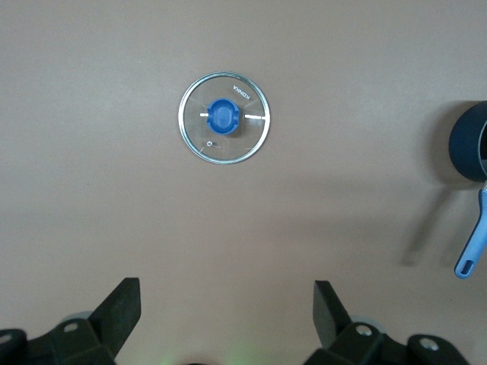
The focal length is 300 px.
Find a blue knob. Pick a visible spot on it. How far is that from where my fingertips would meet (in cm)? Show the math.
Where the fingertips would meet: pixel (227, 297), depth ≈ 16.4 cm
Blue knob: pixel (224, 112), depth ≈ 50.8 cm
Forward = object depth − fingertip depth = 50.8 − 16.4 = 34.4 cm
Right of the fingertips ≈ -2.7 cm
Down from the fingertips ≈ -18.9 cm
Distance = √(forward² + right² + down²) = √(34.4² + (-2.7)² + (-18.9)²) = 39.3 cm
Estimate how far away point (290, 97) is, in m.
0.560
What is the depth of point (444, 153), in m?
0.579
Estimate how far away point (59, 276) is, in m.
0.611
